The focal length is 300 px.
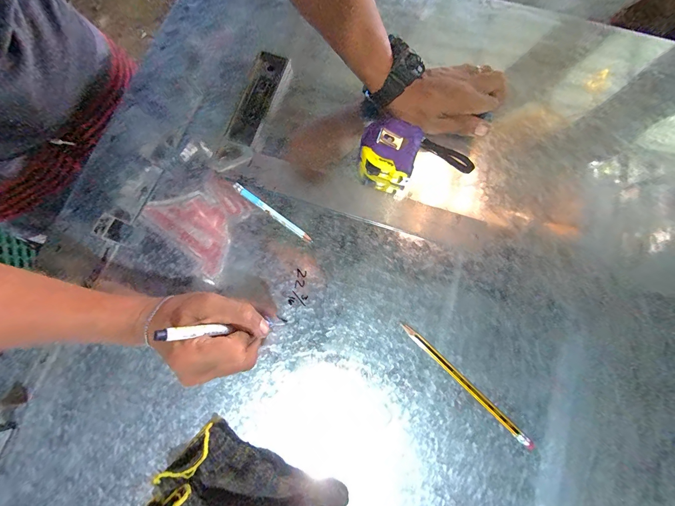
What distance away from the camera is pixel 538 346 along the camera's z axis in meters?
0.343

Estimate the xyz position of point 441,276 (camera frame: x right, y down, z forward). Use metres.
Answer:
(0.122, 0.028, 0.356)

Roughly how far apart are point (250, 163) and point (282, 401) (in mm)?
281

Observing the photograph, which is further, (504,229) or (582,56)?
(582,56)

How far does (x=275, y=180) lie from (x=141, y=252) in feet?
0.595

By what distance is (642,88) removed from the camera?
1.339ft

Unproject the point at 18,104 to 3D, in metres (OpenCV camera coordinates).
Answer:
(-0.398, -0.185, 0.377)

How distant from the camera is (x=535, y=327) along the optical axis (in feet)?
1.137

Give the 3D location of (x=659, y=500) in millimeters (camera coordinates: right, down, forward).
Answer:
(332, 256, 312)

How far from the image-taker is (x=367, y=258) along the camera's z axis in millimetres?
362

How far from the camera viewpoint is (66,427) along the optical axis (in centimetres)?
31.9

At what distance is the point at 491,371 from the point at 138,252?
1.412ft

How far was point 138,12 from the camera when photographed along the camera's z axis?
4.752 ft

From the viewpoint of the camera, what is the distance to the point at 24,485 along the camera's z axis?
0.306 m

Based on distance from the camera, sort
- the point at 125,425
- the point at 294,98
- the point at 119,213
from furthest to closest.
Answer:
the point at 294,98, the point at 119,213, the point at 125,425

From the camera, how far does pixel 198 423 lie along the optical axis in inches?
12.58

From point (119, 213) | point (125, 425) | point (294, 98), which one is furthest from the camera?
point (294, 98)

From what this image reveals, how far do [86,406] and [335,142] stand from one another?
414mm

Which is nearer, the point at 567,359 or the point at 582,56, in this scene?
the point at 567,359

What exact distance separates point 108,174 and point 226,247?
0.591ft

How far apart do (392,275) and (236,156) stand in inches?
9.47

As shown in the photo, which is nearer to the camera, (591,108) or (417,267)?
(417,267)

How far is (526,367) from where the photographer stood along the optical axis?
13.34 inches
